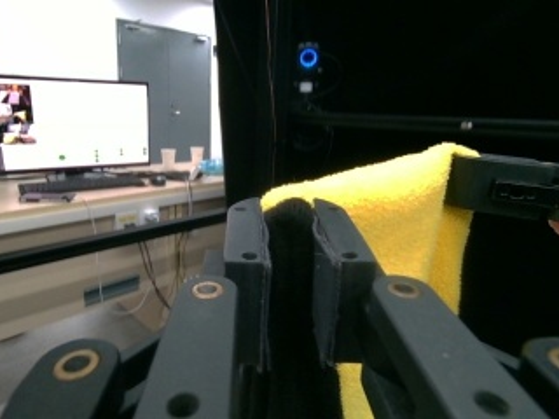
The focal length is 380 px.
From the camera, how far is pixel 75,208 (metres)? 1.173 m
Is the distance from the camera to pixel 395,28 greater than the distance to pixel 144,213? no
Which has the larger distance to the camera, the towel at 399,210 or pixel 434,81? pixel 434,81
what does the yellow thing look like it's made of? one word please fabric
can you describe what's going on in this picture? a dark gripper is in the foreground with a fuzzy yellow cloth just behind it, and another dark device is at the cloth's upper right corner. on the left there's a desk with a lit monitor, a keyboard and some cups, with a grey door behind it. much of the background on the right is black, with a glowing blue ring on a device up high.
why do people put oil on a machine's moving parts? oil cuts down friction so the parts move smoothly and wear out more slowly.
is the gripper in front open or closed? it's at least partly open, since there's a gap between its two fingers.
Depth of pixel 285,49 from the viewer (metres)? 1.256 m
